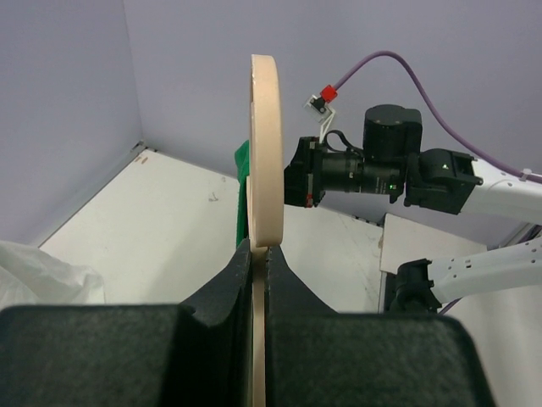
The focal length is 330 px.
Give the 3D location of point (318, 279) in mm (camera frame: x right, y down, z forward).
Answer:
(93, 161, 726)

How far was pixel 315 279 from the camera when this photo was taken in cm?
72.5

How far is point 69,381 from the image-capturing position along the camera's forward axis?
0.100 feet

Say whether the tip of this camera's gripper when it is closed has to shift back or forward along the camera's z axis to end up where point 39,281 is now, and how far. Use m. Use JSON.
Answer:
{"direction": "forward", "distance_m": 0.299}

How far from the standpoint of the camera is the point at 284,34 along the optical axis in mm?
684

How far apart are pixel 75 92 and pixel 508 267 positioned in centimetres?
86.1

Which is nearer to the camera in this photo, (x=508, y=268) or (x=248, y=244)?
(x=248, y=244)

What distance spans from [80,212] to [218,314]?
0.804 m

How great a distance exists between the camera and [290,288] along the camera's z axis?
0.095m

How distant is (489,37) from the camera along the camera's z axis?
580 mm

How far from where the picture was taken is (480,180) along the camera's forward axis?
0.405 metres

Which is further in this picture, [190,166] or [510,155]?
[190,166]

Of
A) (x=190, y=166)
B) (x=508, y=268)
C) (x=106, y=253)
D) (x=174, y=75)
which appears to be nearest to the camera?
(x=508, y=268)

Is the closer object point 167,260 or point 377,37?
point 377,37

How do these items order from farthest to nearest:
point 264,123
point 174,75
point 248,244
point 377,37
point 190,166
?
point 190,166, point 174,75, point 377,37, point 248,244, point 264,123

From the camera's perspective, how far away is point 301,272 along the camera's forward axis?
0.732m

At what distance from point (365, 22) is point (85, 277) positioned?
0.712 metres

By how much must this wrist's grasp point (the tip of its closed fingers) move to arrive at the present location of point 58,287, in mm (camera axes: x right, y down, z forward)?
(-322, 99, 346)

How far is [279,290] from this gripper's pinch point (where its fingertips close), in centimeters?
5.6

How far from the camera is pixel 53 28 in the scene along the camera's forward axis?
595 mm

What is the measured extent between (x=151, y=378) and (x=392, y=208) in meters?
0.900

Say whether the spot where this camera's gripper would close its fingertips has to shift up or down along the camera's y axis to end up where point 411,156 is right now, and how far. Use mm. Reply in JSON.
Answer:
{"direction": "up", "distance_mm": 87}

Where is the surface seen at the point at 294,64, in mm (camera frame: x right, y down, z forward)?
(39, -307, 717)

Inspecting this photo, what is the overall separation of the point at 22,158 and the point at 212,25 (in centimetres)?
46.9

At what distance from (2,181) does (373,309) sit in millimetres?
754

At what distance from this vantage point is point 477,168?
42.1 centimetres

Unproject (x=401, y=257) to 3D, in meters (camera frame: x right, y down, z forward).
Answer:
(0.303, 0.124, 0.795)
